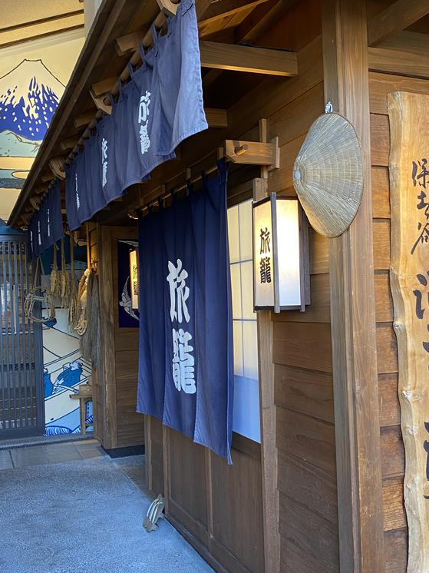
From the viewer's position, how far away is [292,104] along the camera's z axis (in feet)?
10.1

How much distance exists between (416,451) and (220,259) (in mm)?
1617

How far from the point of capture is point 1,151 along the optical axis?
372 inches

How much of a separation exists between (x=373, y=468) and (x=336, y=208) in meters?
1.13

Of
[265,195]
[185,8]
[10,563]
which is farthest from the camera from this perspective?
[10,563]

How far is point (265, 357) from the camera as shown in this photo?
336 cm

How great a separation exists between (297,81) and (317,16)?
1.02 feet

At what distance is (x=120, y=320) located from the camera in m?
7.90

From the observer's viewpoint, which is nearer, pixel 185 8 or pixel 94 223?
pixel 185 8

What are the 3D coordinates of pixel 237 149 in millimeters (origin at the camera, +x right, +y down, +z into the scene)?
(121, -706, 3144)

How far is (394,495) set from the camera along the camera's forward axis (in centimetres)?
257

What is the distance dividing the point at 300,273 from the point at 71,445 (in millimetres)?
6673

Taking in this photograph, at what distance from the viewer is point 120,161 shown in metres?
3.37

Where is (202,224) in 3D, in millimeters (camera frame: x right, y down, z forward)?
(-76, -393, 3889)

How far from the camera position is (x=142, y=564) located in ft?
14.3

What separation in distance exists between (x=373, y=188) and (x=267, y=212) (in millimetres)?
597

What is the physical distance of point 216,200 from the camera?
3.63 metres

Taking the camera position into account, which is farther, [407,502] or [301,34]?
[301,34]

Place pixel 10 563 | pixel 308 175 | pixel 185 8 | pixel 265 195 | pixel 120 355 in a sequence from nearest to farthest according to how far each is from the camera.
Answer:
pixel 185 8, pixel 308 175, pixel 265 195, pixel 10 563, pixel 120 355

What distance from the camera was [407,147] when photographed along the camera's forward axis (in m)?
2.59

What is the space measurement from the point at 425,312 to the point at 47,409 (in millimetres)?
7781

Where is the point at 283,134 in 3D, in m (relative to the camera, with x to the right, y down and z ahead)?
(0.37, -0.80, 3.19)

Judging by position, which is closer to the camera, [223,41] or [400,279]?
[400,279]
